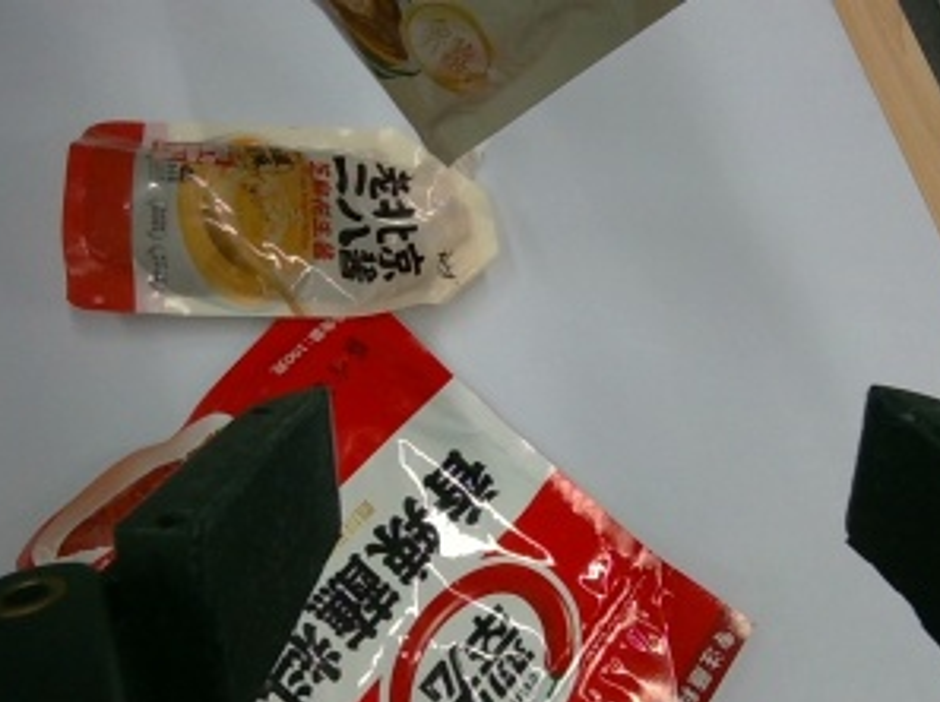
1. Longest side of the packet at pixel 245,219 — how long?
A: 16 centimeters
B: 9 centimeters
A
